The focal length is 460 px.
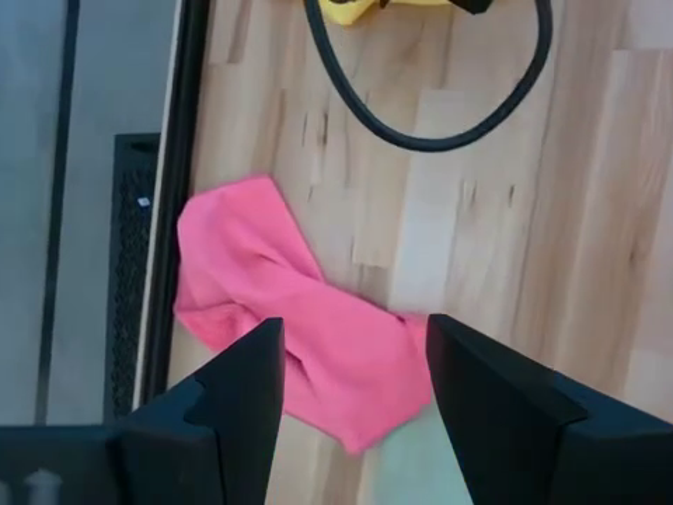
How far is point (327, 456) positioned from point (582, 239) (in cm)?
27.9

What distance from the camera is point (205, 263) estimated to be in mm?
415

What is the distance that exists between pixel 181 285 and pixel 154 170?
450 millimetres

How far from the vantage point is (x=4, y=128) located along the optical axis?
6.047 ft

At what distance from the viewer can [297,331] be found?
39.7 centimetres

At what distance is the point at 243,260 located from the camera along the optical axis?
16.29 inches

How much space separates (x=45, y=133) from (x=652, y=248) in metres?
2.04

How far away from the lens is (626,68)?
0.32 metres

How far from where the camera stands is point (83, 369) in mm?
1698

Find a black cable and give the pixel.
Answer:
(422,143)

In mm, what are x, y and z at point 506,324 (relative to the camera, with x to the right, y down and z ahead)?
(129, 55, 353)

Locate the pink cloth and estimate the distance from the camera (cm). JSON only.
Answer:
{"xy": [340, 354], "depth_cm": 38.7}

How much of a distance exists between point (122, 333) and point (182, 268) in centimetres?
51.7

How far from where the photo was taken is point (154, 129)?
5.025 ft

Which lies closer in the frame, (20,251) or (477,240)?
(477,240)

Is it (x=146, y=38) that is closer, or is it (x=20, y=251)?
(x=146, y=38)

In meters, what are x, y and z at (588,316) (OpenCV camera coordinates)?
(0.179, 0.046, 0.332)

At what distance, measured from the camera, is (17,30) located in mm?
1804

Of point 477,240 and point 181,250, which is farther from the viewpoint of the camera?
point 181,250
